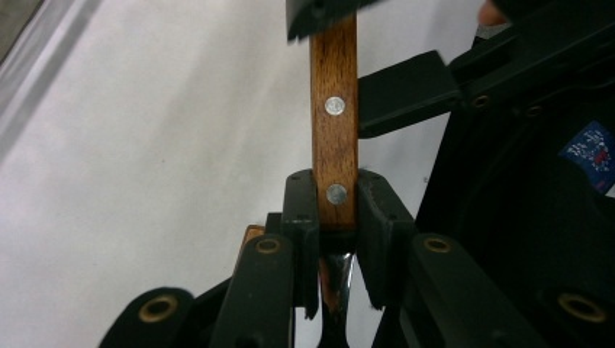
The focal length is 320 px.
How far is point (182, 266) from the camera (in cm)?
16.4
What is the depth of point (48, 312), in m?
0.153
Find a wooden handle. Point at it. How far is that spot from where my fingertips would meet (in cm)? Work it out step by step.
Where the fingertips would meet: pixel (334, 195), depth: about 11.4 cm
Wooden handle: pixel (331, 44), depth: about 8.3 cm
Ahead = object depth - fingertip depth = 8.3 - 11.4 = -3.1 cm
Right of the fingertips: about -0.3 cm
Down from the fingertips: about -4.2 cm
Distance = sqrt(ahead^2 + right^2 + down^2) = sqrt((-3.1)^2 + (-0.3)^2 + (-4.2)^2) = 5.2 cm
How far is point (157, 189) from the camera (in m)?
0.169
